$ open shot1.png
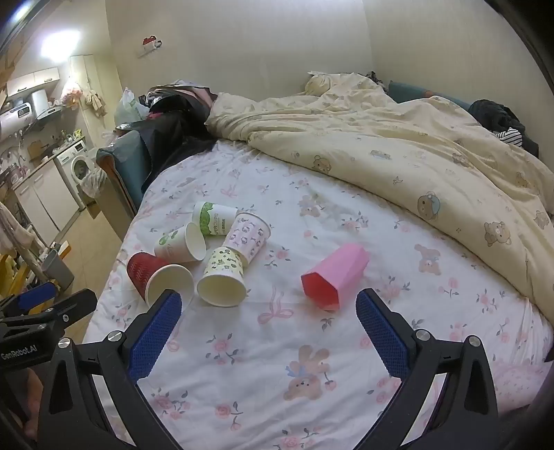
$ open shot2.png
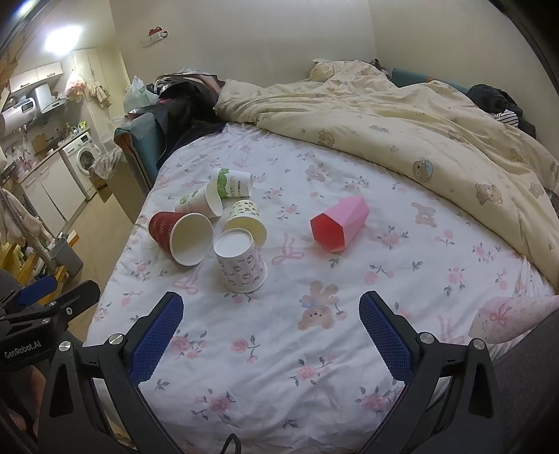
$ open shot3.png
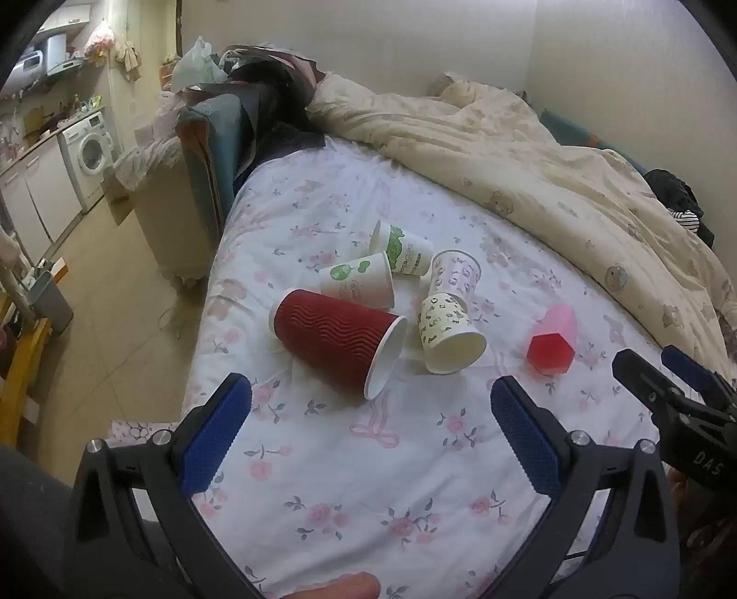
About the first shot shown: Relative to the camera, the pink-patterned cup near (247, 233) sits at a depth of 338 mm.
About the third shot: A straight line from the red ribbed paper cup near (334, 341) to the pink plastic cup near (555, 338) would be 256 mm long.
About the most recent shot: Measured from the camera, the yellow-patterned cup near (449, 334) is 269 mm away.
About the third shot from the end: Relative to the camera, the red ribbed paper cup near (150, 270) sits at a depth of 265 mm.
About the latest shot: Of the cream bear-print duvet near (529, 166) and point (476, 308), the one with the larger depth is the cream bear-print duvet near (529, 166).
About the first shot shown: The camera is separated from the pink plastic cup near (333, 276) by 252 mm.
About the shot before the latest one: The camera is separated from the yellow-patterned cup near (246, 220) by 318 mm.
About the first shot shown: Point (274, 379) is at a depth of 210 mm.
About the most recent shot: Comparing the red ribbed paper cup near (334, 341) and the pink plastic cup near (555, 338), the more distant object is the pink plastic cup.
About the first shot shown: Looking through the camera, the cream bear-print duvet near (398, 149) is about 462 mm away.
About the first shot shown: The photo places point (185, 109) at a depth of 982 mm.
